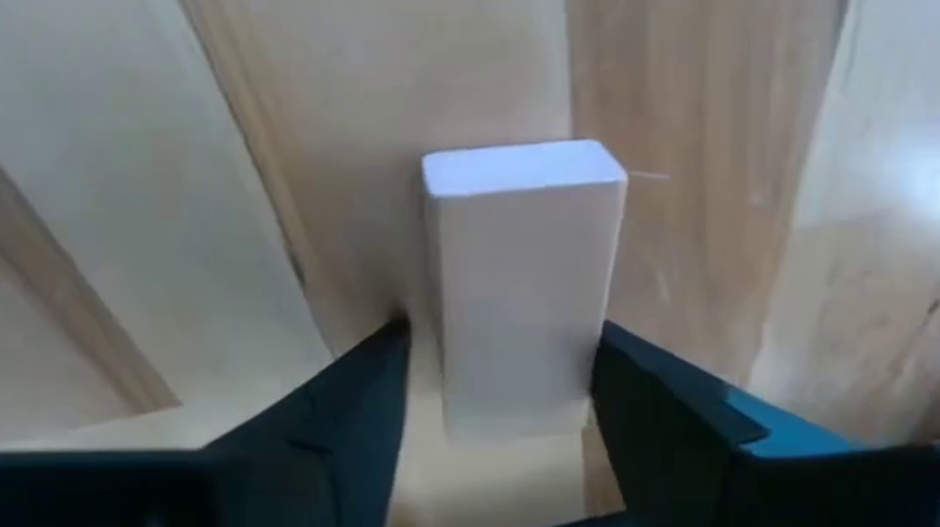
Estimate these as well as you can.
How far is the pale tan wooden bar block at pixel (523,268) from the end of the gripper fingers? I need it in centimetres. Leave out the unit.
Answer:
3.1
